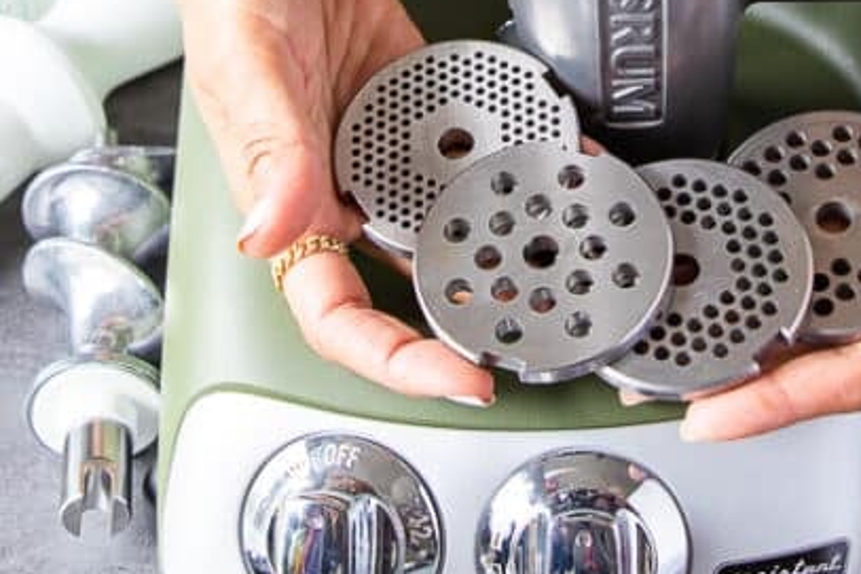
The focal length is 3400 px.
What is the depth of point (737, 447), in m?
0.924
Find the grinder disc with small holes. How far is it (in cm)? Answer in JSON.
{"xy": [544, 261], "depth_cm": 92.2}
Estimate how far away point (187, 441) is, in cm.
93.2
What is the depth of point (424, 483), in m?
0.919
